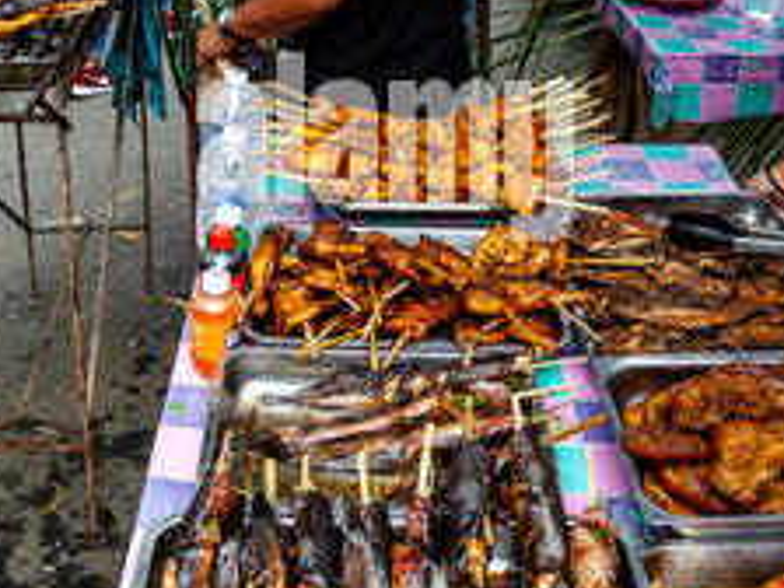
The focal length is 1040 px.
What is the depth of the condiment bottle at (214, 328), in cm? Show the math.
Edges: (222, 263), (203, 379)
Actual span: about 28.2 cm
Apparent span = sqrt((222 - 203)^2 + (379 - 263)^2) = 118 px
Distance from the camera = focal length * actual span / apparent span = 1040 * 28.2 / 118 = 248.5 cm
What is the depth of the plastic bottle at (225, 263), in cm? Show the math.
Edges: (221, 222), (219, 295)
Actual span: about 18.3 cm
Apparent span = sqrt((221 - 219)^2 + (295 - 222)^2) = 73 px
Distance from the camera = focal length * actual span / apparent span = 1040 * 18.3 / 73 = 260.7 cm
